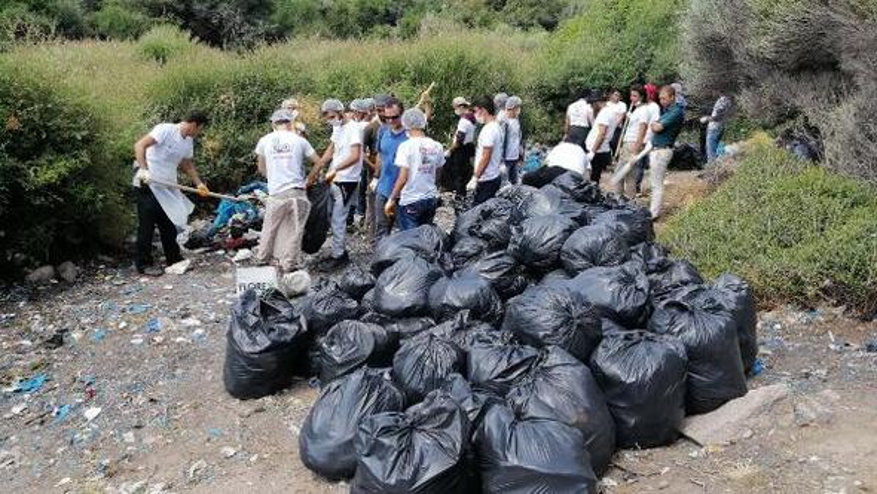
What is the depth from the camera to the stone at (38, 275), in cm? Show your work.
Opposite edges: (25, 279), (55, 271)
Physical size across the view ≈ 27.1 cm
Size in the image = √((55 - 25)² + (279 - 271)²) = 31 px
Focal length ≈ 760 px
Distance from the camera = focal length × physical size / size in the image = 760 × 27.1 / 31 = 664.4 cm
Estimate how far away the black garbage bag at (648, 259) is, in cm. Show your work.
Opposite edges: (631, 257), (670, 257)
Physical size across the view ≈ 27.0 cm
Size in the image = 670 - 631 = 39 px
Distance from the camera = focal length × physical size / size in the image = 760 × 27.0 / 39 = 526.2 cm
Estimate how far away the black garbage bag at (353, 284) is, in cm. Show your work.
Opposite edges: (344, 292), (368, 269)
Physical size across the view ≈ 21.9 cm
Size in the image = √((368 - 344)² + (292 - 269)²) = 33 px
Distance from the camera = focal length × physical size / size in the image = 760 × 21.9 / 33 = 504.4 cm
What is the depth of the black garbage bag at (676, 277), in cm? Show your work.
Opposite edges: (652, 294), (701, 274)
Physical size across the view ≈ 34.1 cm
Size in the image = √((701 - 652)² + (294 - 274)²) = 53 px
Distance from the camera = focal length × physical size / size in the image = 760 × 34.1 / 53 = 489.0 cm
